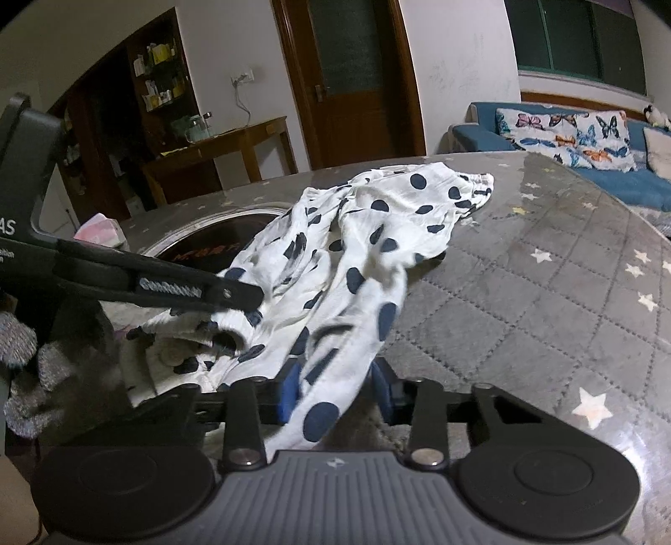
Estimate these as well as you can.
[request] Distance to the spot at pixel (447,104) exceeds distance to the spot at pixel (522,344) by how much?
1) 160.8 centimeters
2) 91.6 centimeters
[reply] 1) 160.8 centimeters
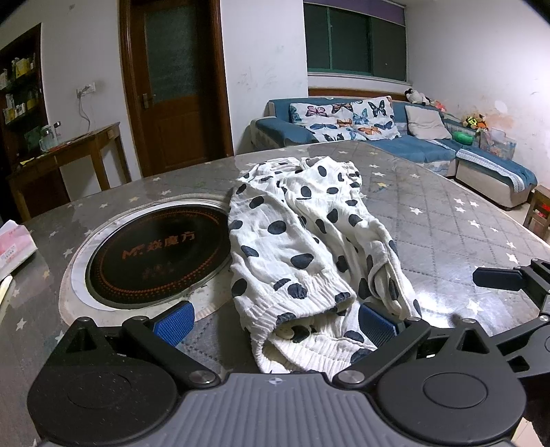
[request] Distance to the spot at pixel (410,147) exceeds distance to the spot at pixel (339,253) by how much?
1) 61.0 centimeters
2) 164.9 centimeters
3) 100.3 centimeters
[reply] 2) 164.9 centimeters
